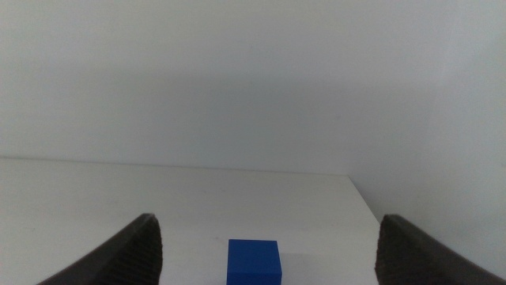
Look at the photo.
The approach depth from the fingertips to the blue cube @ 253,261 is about 18 cm.
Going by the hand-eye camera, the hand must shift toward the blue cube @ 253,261 down.
